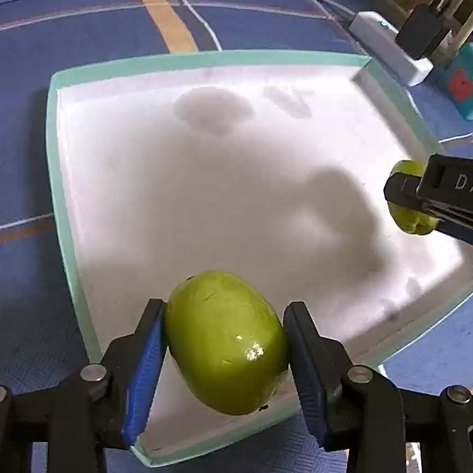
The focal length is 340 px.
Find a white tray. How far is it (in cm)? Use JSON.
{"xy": [251, 164], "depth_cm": 23.0}
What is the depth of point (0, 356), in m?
0.140
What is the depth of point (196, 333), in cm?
10.0
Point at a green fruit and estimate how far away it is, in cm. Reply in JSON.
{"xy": [227, 343], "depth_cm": 9.7}
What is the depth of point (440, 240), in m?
0.240
